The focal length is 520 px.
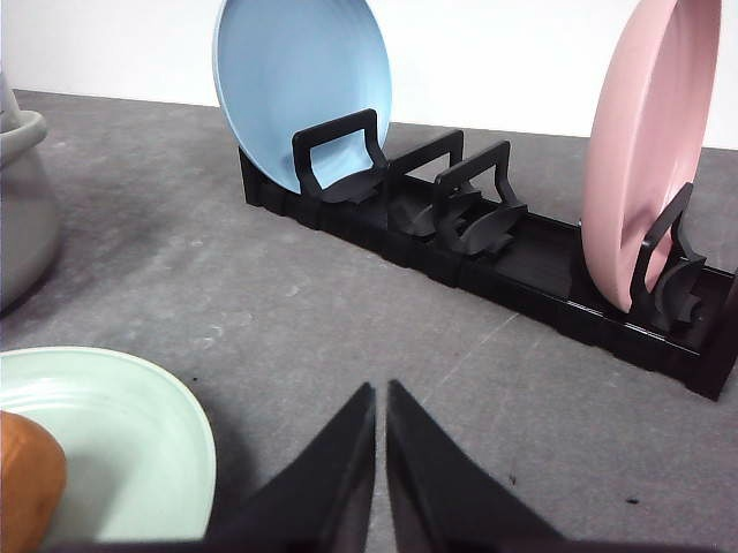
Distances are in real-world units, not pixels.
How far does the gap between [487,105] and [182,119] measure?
413 mm

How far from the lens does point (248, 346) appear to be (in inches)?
12.69

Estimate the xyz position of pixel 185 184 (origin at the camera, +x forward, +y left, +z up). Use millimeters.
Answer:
(529, 196, 91)

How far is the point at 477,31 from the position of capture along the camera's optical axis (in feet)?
2.10

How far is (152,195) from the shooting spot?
506 millimetres

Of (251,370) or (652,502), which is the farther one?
(251,370)

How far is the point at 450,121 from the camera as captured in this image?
0.70 m

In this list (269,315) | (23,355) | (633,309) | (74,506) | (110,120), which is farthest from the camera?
(110,120)

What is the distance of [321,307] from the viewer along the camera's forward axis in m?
0.36

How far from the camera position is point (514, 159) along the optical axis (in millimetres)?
603

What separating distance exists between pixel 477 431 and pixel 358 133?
1.065 ft

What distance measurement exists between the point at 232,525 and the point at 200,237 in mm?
395

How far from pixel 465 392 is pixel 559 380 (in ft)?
0.19

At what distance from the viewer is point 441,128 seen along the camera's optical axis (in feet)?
2.29

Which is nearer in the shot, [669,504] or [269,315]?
[669,504]

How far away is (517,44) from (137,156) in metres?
0.47

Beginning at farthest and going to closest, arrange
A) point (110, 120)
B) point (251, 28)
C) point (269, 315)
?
point (110, 120) > point (251, 28) > point (269, 315)

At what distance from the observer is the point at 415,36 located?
659mm

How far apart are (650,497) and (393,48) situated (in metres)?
0.59

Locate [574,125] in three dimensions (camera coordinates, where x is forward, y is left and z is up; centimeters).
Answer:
(66.9, -25.0, 19.2)

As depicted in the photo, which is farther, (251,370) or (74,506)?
(251,370)

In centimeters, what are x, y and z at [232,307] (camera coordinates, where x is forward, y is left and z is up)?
(35.6, 10.0, -2.2)

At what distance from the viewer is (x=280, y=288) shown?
37.5 cm
